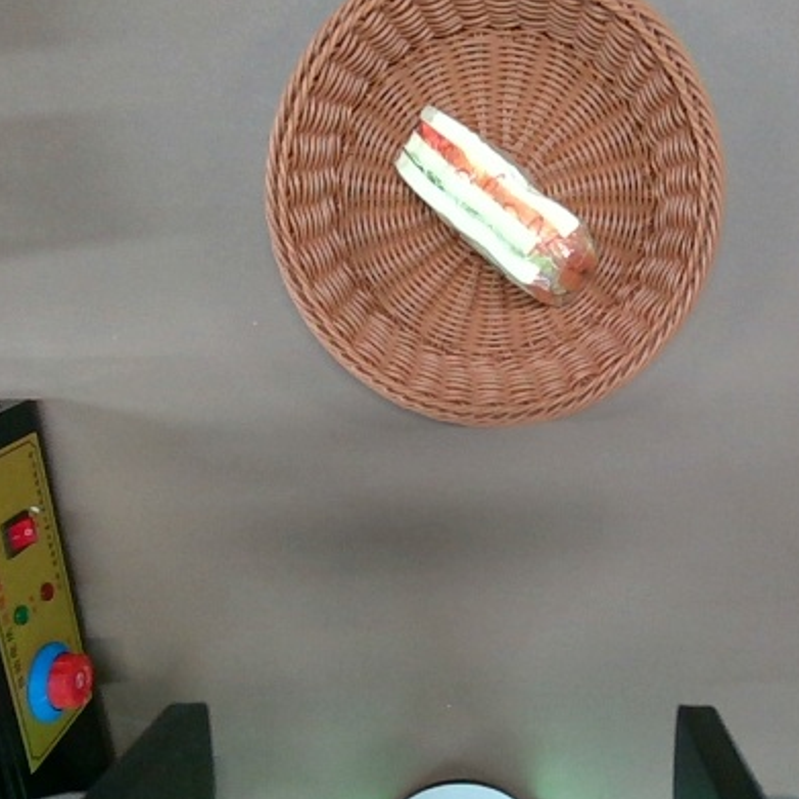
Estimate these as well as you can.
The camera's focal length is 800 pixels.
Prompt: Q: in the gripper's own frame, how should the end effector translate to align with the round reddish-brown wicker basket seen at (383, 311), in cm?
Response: left: 7.5 cm; up: 9.3 cm

